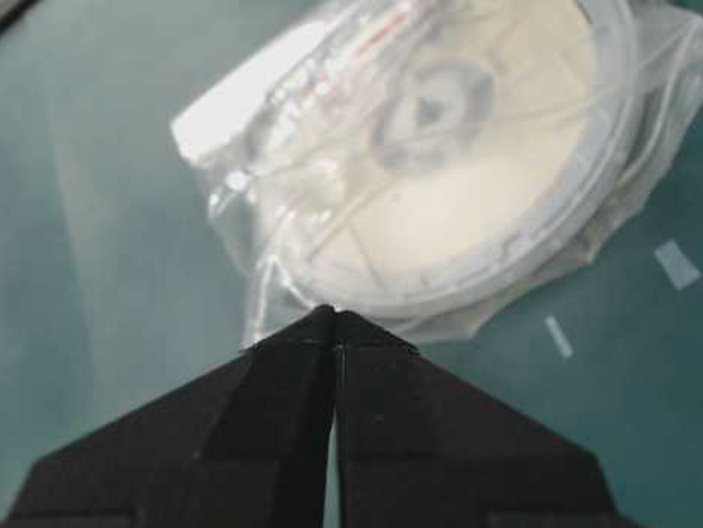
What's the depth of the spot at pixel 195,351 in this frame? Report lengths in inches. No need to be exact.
17 inches
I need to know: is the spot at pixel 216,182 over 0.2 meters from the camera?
Yes
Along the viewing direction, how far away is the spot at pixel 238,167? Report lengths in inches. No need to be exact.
18 inches
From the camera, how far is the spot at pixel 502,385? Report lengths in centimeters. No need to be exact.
34 centimeters
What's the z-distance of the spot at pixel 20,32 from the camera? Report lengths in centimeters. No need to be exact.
65 centimeters
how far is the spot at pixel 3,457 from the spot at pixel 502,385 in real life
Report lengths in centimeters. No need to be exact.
26 centimeters
